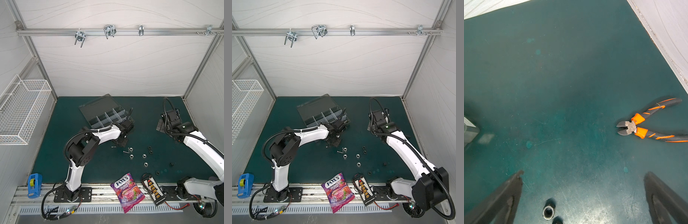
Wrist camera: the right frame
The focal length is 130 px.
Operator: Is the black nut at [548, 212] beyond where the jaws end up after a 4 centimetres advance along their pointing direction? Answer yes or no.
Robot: Yes.
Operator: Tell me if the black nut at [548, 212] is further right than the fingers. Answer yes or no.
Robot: No.
